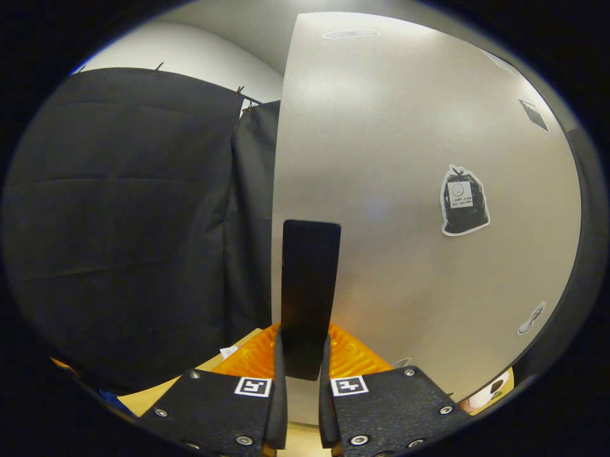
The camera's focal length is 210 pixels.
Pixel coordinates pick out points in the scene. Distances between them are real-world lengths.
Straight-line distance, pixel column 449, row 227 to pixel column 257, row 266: 76 cm.
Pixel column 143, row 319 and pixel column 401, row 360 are 84 cm apart.
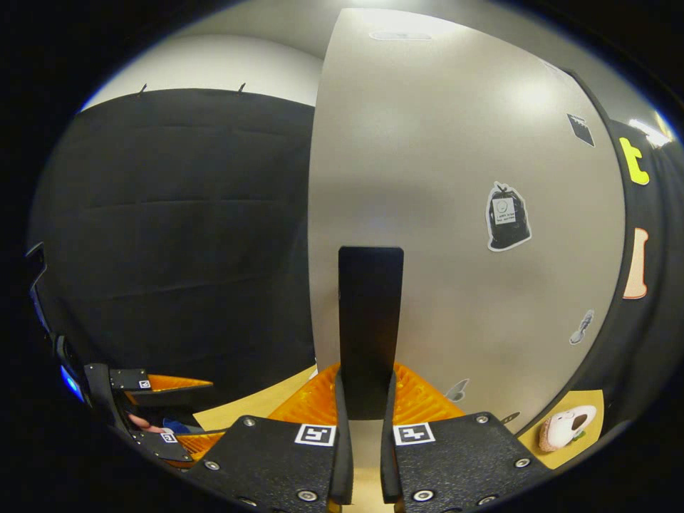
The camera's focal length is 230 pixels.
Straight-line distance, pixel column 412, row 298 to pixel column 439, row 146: 12 cm.
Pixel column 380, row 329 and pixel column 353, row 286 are 3 cm apart.
